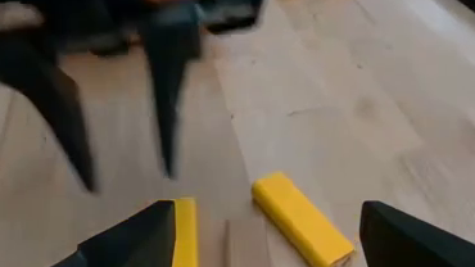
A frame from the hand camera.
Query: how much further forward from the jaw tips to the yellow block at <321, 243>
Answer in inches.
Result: Approx. 4.2in.
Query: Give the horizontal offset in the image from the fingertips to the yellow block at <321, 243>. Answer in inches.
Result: Close to 1.6in right.
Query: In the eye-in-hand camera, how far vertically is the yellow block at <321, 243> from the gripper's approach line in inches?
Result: Target offset 3.2in down.
